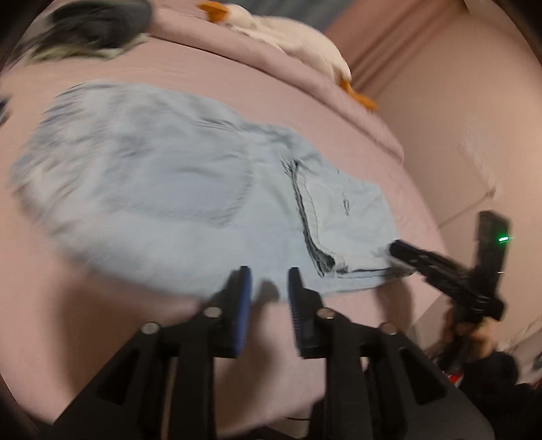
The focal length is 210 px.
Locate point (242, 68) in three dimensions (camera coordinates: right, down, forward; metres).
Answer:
(-0.063, -0.348, 0.373)

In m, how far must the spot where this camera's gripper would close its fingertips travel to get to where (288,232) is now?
0.052

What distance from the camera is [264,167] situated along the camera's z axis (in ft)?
0.643

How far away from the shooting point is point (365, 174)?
0.383m

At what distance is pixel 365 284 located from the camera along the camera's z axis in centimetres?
19.2

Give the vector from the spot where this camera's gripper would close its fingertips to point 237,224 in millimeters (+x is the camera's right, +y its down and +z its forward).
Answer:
(-23, -33, 18)

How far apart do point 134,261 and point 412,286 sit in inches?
14.44

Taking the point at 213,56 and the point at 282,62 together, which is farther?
the point at 282,62

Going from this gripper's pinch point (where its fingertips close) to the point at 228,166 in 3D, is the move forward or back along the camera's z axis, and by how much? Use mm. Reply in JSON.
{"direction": "forward", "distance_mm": 38}

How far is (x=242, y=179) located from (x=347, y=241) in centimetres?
12.3

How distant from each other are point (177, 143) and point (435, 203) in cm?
118.7

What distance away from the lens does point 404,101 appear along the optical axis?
3.390 feet

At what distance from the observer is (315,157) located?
0.265m

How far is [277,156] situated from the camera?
21.9 centimetres

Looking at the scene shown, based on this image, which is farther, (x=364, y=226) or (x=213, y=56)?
(x=213, y=56)

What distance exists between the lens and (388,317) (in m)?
0.196

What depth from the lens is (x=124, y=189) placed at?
11.0 cm

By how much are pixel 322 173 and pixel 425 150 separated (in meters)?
1.137

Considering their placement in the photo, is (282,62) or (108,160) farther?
(282,62)

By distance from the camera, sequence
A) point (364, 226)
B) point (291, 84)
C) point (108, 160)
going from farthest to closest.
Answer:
point (291, 84) > point (364, 226) > point (108, 160)

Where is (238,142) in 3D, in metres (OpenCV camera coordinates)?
(-0.032, -0.079, 0.193)

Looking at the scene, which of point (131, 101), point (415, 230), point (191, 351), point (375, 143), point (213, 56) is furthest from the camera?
point (375, 143)

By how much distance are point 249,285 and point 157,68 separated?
31.2 centimetres

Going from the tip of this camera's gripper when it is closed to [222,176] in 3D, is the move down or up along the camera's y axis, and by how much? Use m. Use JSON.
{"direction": "up", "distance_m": 0.071}

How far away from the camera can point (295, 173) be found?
220mm

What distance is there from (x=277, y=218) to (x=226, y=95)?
0.207 meters

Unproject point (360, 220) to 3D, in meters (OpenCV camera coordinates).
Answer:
(0.114, -0.002, 0.243)
